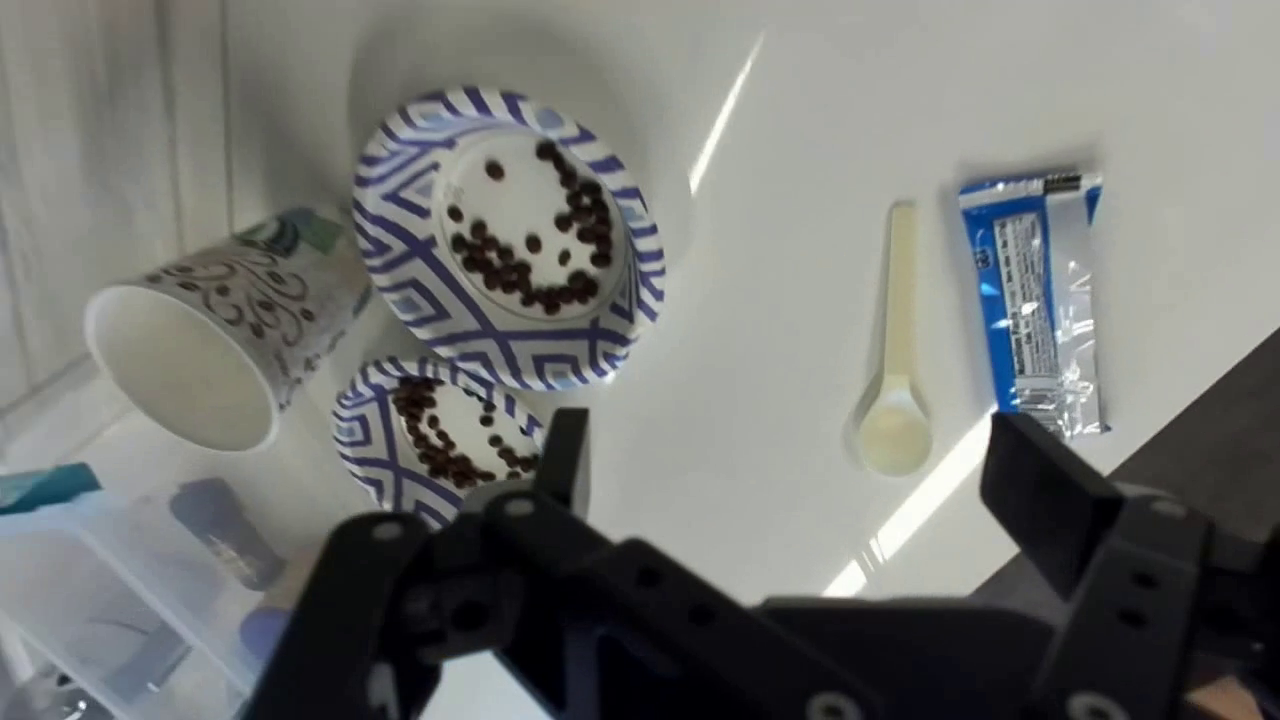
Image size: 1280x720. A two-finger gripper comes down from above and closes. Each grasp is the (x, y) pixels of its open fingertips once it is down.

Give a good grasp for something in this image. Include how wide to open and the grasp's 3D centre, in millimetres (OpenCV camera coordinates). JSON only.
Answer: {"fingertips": [[955, 321], [1117, 300]], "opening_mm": 63, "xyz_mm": [170, -23, 322]}

